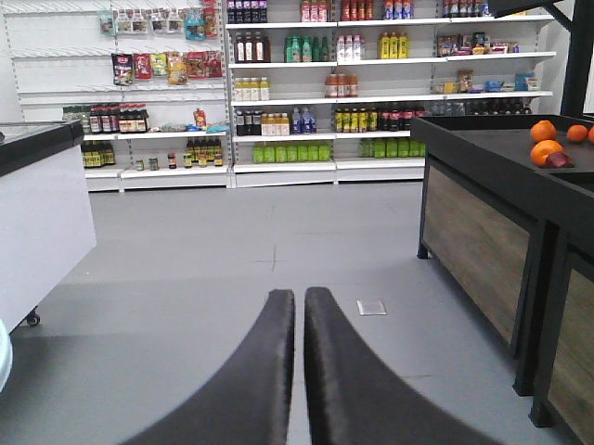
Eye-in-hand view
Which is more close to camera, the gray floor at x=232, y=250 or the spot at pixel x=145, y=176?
the gray floor at x=232, y=250
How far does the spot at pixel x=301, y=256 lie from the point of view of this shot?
2.6 meters
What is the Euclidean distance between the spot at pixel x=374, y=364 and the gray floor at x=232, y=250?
2.6 meters
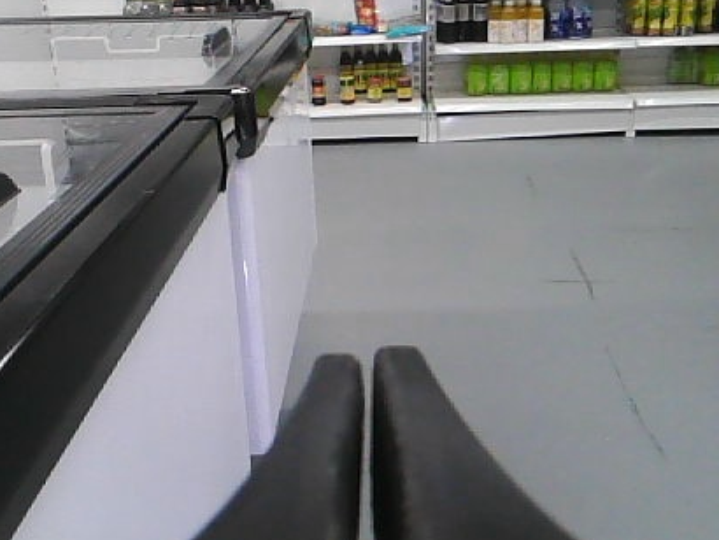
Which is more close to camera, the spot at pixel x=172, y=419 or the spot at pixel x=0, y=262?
the spot at pixel x=0, y=262
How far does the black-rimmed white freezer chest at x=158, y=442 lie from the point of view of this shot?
0.7 meters
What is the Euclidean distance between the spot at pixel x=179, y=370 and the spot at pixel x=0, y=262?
0.3 meters
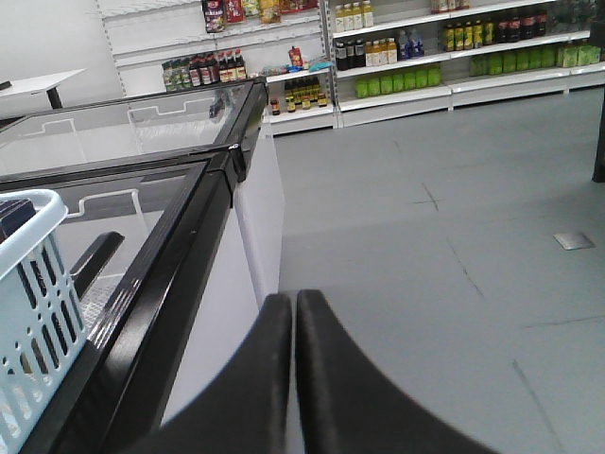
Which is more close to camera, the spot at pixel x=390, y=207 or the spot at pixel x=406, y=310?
the spot at pixel x=406, y=310
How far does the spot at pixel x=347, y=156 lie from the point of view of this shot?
3.2 meters
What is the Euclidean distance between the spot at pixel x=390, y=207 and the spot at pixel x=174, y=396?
2.0 meters
